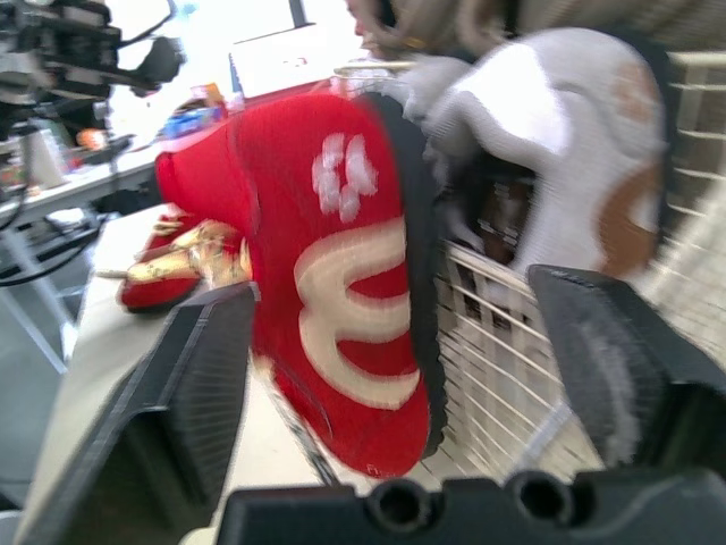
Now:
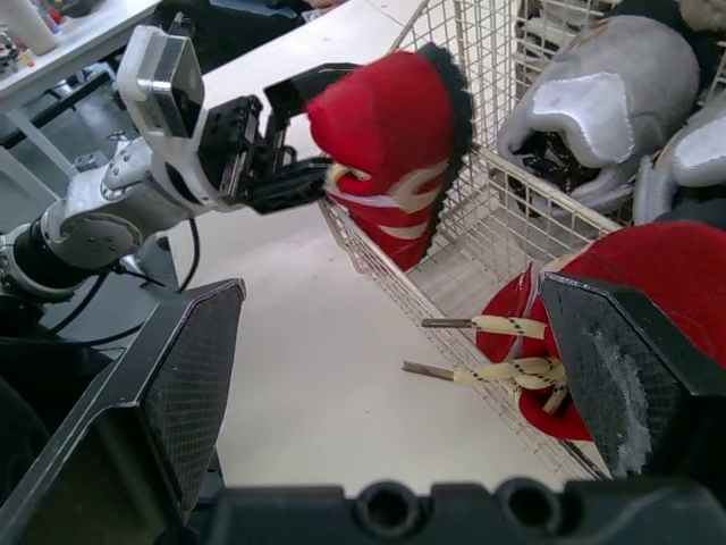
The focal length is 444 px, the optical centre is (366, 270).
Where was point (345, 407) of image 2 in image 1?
hidden
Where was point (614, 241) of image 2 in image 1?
moved
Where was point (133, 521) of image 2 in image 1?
on the gripper
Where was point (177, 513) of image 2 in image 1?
on the gripper
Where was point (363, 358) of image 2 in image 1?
hidden
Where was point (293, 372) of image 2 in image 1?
hidden
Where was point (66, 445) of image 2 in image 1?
on the gripper
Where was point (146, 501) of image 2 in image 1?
on the gripper
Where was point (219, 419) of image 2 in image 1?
on the gripper
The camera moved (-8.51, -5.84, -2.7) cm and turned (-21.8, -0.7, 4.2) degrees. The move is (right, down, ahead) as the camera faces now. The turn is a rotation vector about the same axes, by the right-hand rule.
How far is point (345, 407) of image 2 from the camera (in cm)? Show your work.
Same point in image 1: hidden, so can't triangulate
Depth: about 30.5 cm
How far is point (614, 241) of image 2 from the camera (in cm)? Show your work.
Same point in image 1: it moved, so can't triangulate
Depth: about 13.9 cm
